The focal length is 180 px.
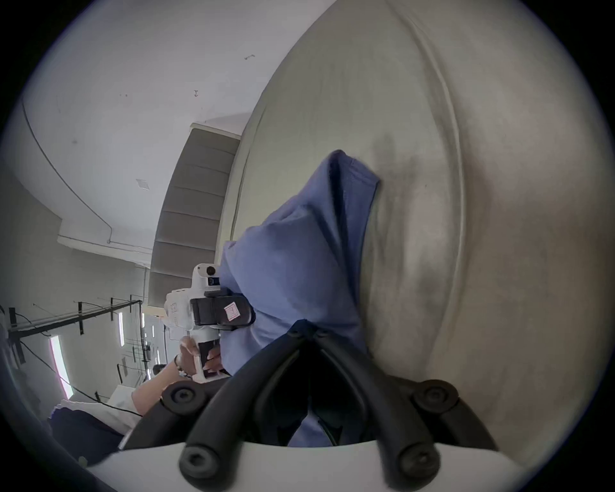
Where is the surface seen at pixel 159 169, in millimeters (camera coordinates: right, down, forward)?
(-1465, -762, 1302)

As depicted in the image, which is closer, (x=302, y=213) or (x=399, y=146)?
(x=399, y=146)

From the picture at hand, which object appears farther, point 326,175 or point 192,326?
point 192,326

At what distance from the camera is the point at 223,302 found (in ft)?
0.658

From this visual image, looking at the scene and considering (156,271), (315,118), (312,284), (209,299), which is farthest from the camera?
(156,271)

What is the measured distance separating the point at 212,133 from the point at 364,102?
127.6 centimetres

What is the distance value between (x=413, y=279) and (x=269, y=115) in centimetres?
48.0

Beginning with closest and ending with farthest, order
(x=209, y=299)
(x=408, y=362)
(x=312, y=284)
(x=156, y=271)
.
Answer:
(x=408, y=362), (x=312, y=284), (x=209, y=299), (x=156, y=271)

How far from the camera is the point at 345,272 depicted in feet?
0.340

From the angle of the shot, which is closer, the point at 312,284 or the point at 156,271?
the point at 312,284

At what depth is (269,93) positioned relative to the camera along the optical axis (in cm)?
50.2

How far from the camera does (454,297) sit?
52mm

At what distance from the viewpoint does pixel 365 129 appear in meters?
0.104

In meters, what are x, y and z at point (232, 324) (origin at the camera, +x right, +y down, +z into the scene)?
(-0.089, 0.093, 0.191)

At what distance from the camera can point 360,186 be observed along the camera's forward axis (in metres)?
0.102

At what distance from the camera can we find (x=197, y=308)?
7.93 inches

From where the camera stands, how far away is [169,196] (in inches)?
30.94

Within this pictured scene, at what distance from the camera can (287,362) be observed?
0.215ft

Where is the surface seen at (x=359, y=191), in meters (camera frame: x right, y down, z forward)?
(0.031, -0.033, 0.102)

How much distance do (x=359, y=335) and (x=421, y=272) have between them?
0.158 feet

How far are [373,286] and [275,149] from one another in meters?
0.260

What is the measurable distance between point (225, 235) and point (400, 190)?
57.8 centimetres

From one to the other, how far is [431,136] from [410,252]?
2.30 inches
